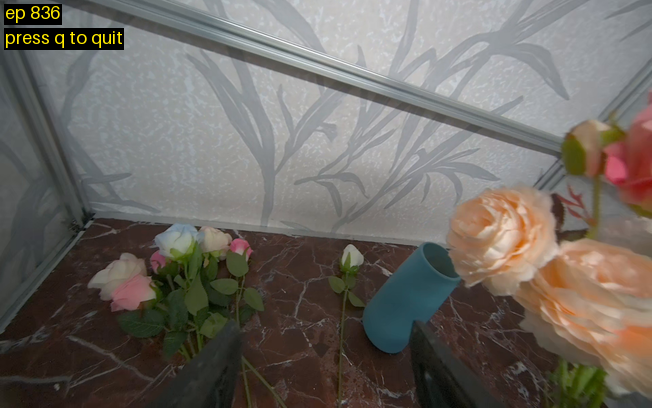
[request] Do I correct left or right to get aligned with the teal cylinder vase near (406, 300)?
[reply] right
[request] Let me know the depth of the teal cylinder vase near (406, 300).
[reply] 0.380 m
